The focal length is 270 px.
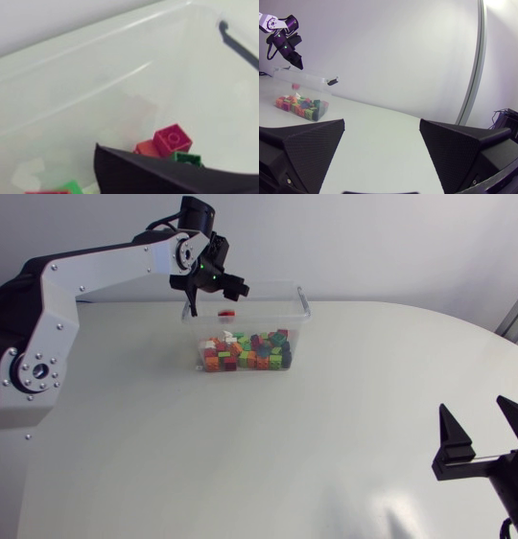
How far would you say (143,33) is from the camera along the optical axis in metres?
0.198

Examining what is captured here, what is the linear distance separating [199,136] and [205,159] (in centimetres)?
3.3

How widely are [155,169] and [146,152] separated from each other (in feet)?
0.721

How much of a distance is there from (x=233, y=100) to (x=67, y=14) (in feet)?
1.079

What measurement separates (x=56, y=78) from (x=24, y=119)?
0.036 metres

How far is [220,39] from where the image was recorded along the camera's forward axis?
22.3 centimetres

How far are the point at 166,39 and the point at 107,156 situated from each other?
14.8 cm

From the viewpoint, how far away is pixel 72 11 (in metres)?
0.451

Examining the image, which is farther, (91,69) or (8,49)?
(8,49)

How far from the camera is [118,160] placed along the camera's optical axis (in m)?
0.087

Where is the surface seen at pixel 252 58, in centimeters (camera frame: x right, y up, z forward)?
(10.7, 2.9, 20.8)

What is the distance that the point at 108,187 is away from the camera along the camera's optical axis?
0.093 metres

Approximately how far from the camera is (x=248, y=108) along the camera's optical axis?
0.745ft

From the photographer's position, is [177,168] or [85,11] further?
[85,11]

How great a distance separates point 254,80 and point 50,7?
341mm

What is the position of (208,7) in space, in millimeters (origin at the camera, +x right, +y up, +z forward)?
(75, 74, 221)

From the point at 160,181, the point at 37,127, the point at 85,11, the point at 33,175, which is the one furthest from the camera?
the point at 85,11

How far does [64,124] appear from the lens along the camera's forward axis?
0.649 ft

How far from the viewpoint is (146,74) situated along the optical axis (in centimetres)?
22.7

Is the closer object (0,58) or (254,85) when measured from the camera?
(254,85)

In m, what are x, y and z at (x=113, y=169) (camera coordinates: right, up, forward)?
(-0.004, -0.025, 0.090)

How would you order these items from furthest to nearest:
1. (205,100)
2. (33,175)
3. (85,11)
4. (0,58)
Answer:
(85,11) → (0,58) → (205,100) → (33,175)

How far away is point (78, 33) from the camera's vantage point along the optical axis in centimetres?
45.9
